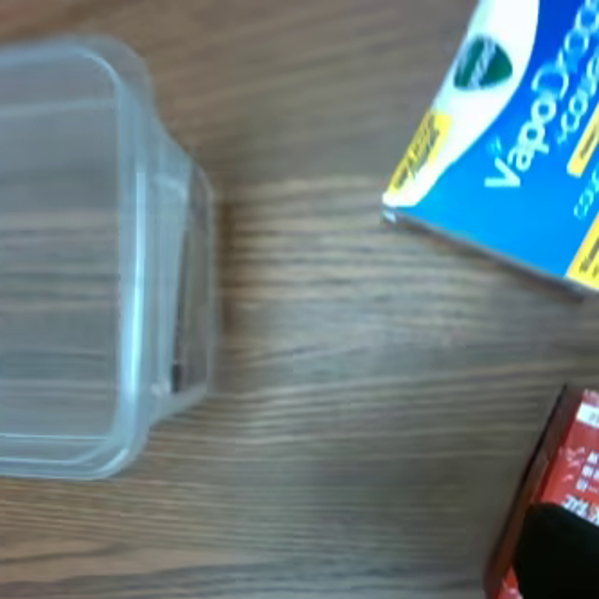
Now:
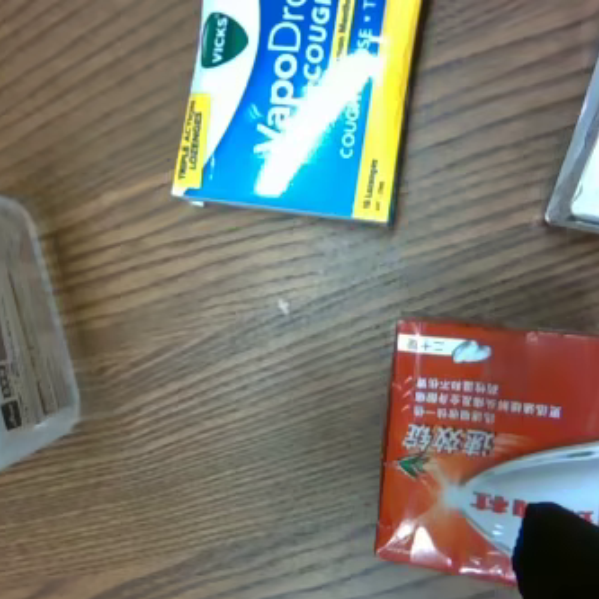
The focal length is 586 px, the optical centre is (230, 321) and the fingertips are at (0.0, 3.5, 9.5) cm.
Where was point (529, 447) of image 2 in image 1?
out of view
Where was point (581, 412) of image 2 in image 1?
out of view
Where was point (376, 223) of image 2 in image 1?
[577, 288]
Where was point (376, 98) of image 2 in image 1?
out of view
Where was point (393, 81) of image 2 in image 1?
out of view
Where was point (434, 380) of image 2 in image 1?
out of view
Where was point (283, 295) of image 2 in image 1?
[447, 330]
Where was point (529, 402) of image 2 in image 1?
out of view
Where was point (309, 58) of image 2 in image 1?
[571, 109]
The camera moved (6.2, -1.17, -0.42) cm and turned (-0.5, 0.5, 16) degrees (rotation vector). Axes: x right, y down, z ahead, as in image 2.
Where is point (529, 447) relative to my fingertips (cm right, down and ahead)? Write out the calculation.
Match in image 1: out of view, so can't triangulate
Estimated depth ≈ 19.2 cm
Right of the camera = (x - centre x) · depth / focal length = (529 - 230) · 19.2 / 586 = 9.8 cm
Down from the camera = (y - centre y) · depth / focal length = (447 - 321) · 19.2 / 586 = 4.1 cm
Offset = (right, down, depth) - fingertips = (9.8, 4.1, 19.2) - (0.0, 3.5, 9.5) = (9.8, 0.6, 9.7) cm
Would closing now pinch that exact spot? no
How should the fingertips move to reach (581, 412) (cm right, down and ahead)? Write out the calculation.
Match in image 1: out of view, so can't triangulate
Estimated depth ≈ 18.8 cm
Right of the camera ≈ 11.4 cm
Down from the camera ≈ 3.0 cm
Offset = (right, down, depth) - fingertips = (11.4, 3.0, 18.8) - (0.0, 3.5, 9.5) = (11.4, -0.5, 9.3) cm
Would closing now pinch that exact spot? no
